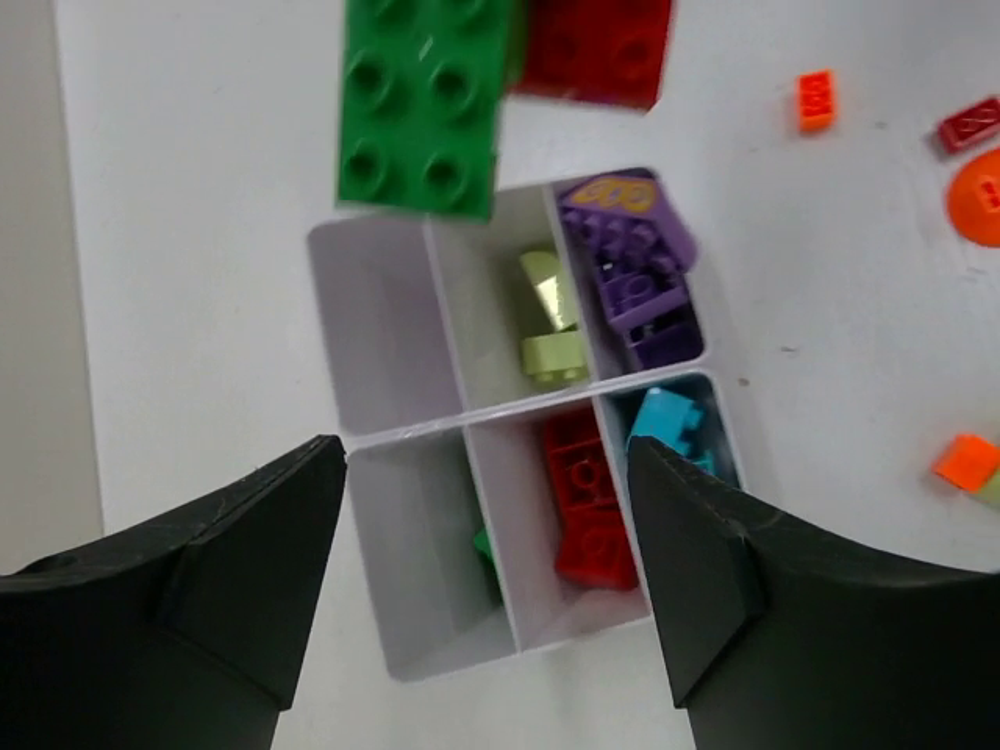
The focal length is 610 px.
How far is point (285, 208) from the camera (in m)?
0.43
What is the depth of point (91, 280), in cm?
50.3
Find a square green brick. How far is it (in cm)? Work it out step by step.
Position in the image: (425, 61)
Endpoints: (343, 100), (497, 110)
Size in the image = sqrt((497 - 343)^2 + (110 - 100)^2) = 154 px
Actual size: about 2.9 cm
Distance from the camera = focal length * actual size / size in the image = 610 * 2.9 / 154 = 11.5 cm
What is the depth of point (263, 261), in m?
0.44
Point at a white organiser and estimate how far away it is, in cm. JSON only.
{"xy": [425, 313], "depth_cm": 34.3}
